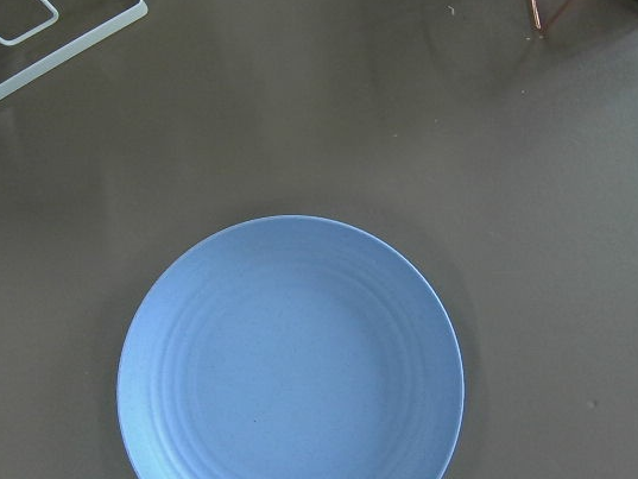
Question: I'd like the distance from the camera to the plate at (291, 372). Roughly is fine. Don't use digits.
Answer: fifteen inches

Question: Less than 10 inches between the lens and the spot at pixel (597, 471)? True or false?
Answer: false

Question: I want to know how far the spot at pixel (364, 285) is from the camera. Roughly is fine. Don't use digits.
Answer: fifteen inches

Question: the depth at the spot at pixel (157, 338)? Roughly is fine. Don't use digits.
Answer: fifteen inches

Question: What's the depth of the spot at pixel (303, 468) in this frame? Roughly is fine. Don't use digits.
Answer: fifteen inches

